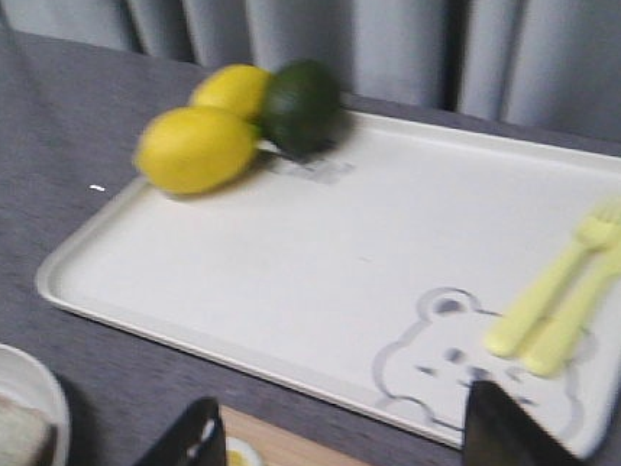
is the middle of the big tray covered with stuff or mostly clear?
it's mostly clear, with things only near the edges.
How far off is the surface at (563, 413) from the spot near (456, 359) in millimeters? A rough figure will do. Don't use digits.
sixty-five millimetres
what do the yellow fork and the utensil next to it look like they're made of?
they look like they're made of plastic.
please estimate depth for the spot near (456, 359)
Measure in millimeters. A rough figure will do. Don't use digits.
four hundred nine millimetres
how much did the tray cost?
i can't tell the price from a photo.
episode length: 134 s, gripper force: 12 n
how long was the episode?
134 s
